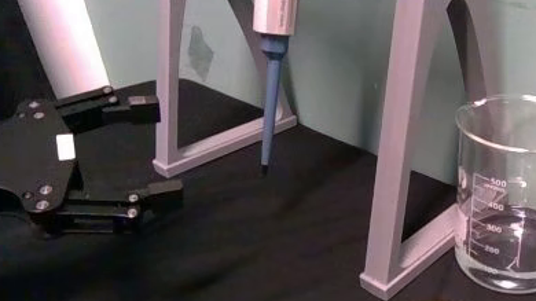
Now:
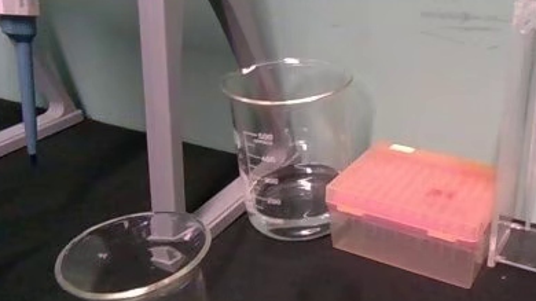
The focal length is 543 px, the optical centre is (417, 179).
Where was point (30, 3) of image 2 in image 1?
[288, 23]
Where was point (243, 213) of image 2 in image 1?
[450, 250]
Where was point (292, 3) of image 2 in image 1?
[532, 35]
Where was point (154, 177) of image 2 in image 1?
[376, 207]
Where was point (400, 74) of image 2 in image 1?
out of view
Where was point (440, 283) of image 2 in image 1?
out of view
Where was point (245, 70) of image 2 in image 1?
[476, 104]
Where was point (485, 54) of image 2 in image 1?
out of view
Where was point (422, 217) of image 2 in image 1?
out of view
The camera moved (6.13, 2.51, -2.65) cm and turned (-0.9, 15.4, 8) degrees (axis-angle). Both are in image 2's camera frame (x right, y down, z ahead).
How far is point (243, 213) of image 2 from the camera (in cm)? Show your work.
Same point in image 1: (450, 250)
Lens distortion: small
With the camera's turn undone = (450, 250) rotated by (0.9, -15.4, -8) degrees = (312, 247)
Shift in x = 312 - 243 = 69 px
Pixels from centre = 312 - 417 = -105 px
Depth = (focal length * move right - pixels from centre * move ahead) / shift = (543 * 6.13 - (-105) * (-2.65)) / 69 = (3328.59 - 278.25) / 69 = 3050.34 / 69 = 44.2 cm
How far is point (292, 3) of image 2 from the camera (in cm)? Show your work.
Same point in image 1: (532, 35)
Lens distortion: small
With the camera's turn undone = (532, 35) rotated by (0.9, -15.4, -8) degrees = (364, 24)
Shift in x = 364 - 292 = 72 px
Pixels from centre = 364 - 417 = -53 px
Depth = (focal length * move right - pixels from centre * move ahead) / shift = (543 * 6.13 - (-53) * (-2.65)) / 72 = (3328.59 - 140.45) / 72 = 3188.14 / 72 = 44.3 cm
